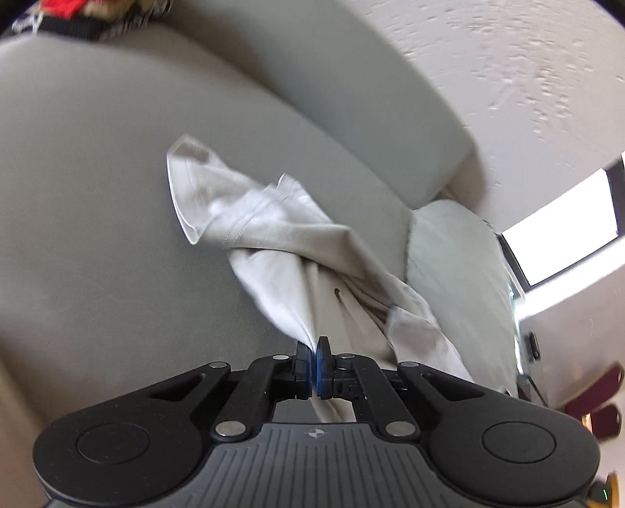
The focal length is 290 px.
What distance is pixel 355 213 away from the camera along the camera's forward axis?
1.442 ft

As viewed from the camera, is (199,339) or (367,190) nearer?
(199,339)

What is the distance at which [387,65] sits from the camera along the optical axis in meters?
0.491

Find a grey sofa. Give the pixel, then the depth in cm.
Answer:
(98,195), 16.2 cm

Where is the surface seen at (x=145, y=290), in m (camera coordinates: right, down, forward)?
(-0.110, 0.010, 0.163)

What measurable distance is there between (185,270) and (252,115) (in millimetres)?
302

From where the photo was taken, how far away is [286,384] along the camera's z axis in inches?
3.89

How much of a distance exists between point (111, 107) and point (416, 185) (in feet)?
1.990

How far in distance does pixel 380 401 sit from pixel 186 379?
0.060m

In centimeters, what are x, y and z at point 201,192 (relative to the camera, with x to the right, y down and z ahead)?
(-9.4, -6.7, 21.5)

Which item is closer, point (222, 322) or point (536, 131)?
point (222, 322)

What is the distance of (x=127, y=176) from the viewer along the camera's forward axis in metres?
0.188

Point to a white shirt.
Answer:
[281, 242]

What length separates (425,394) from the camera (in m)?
0.073

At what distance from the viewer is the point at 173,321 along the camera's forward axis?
0.551 feet

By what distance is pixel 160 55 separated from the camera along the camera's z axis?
302 millimetres

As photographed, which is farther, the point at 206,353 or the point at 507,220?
the point at 507,220

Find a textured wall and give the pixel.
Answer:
(527,59)

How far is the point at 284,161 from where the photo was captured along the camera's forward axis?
375mm

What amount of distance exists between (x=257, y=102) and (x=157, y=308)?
390 mm

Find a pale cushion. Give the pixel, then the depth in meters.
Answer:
(461,254), 0.534 meters
